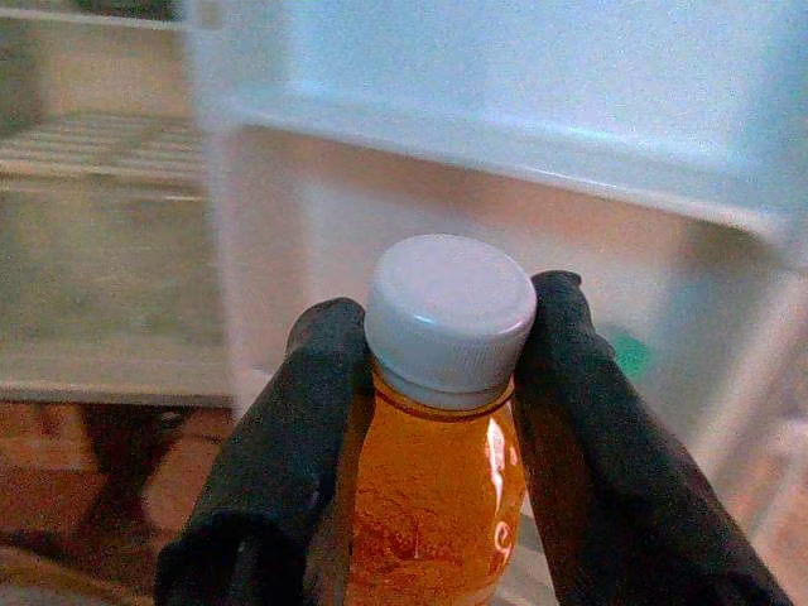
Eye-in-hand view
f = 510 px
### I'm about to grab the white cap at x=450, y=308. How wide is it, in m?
Around 0.025 metres.

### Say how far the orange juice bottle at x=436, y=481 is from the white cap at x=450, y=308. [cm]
Around 3.8 centimetres.

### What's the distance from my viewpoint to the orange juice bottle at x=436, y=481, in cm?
Around 9.6 centimetres.

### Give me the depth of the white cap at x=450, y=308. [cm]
Around 7.8 centimetres.

